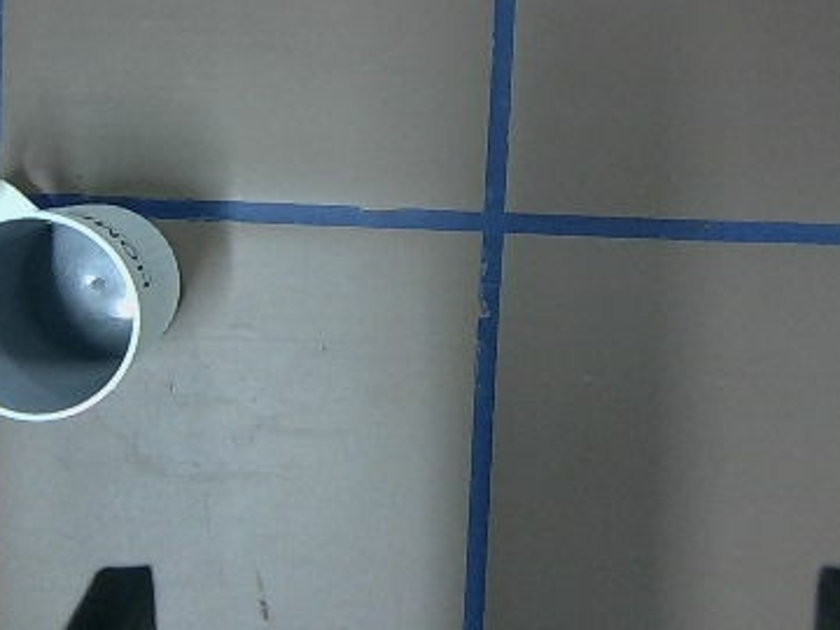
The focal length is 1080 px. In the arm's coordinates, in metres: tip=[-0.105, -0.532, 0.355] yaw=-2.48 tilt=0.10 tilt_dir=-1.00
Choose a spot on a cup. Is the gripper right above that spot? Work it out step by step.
Cup: at (47, 295)
Where the gripper would land: (419, 313)
Offset right in the image ≈ -0.180 m
Offset up in the image ≈ 0.012 m
Image right, in the arm's axes = (cos(yaw), sin(yaw)) = (cos(-2.48), sin(-2.48)) = (-0.789, -0.614)
Image up, in the arm's axes = (-sin(yaw), cos(yaw)) = (0.614, -0.789)
Move = offset right · image right + offset up · image up = -0.180 · (-0.789, -0.614) + 0.012 · (0.614, -0.789) = (0.149, 0.101) m
Goal = tip + move = (-0.105, -0.532) + (0.149, 0.101) = (0.044, -0.431) m
Length of the move = √(0.149² + 0.101²) = 0.180 m
Lined up (within 0.02 m)? 0.180 ≥ 0.02, so no
